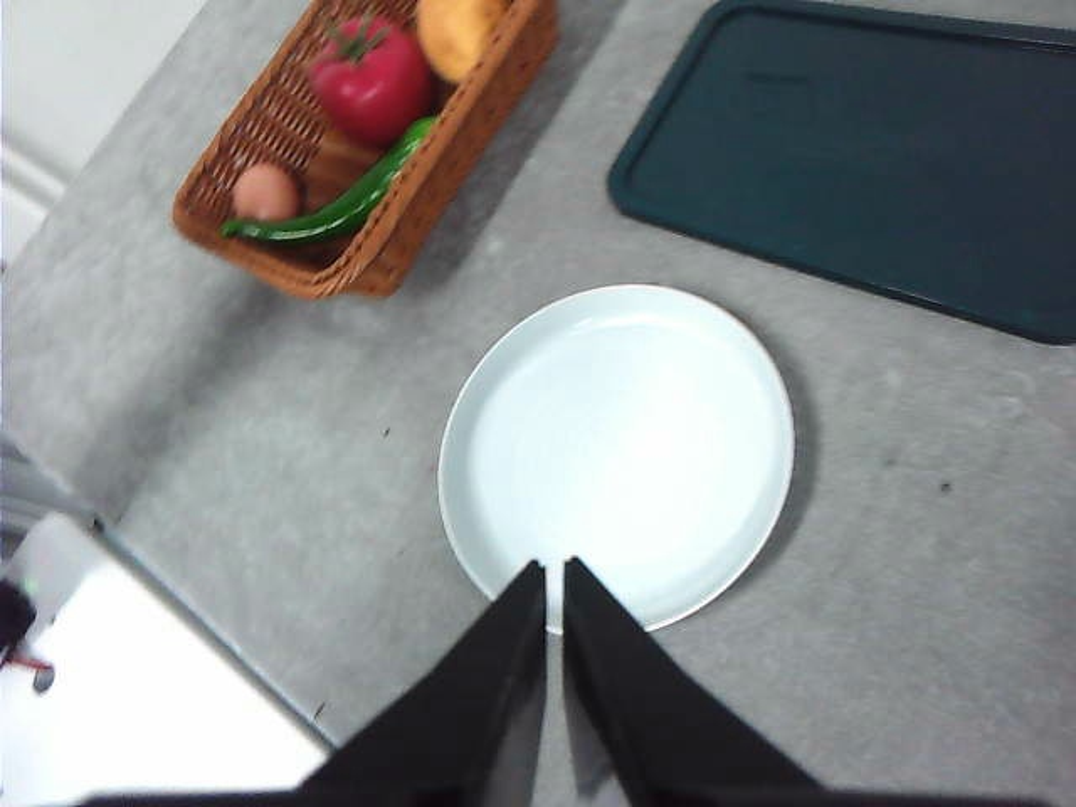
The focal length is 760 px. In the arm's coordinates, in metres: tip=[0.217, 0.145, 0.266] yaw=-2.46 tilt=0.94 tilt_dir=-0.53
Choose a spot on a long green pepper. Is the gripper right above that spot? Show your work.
Long green pepper: at (338, 205)
Going straight down, the gripper lands at: (795, 723)
Error right in the image ≈ -0.223 m
Error up in the image ≈ 0.295 m
Image right, in the arm's axes = (cos(yaw), sin(yaw)) = (cos(-2.46), sin(-2.46)) = (-0.777, -0.630)
Image up, in the arm's axes = (-sin(yaw), cos(yaw)) = (0.630, -0.777)
Move = error right × image right + error up × image up = -0.223 × (-0.777, -0.630) + 0.295 × (0.630, -0.777) = (0.359, -0.089) m
Goal = tip + move = (0.217, 0.145) + (0.359, -0.089) = (0.576, 0.056) m
Length of the move = √(0.359² + (-0.089)²) = 0.370 m
Lined up (within 0.02 m)? 0.370 ≥ 0.02, so no
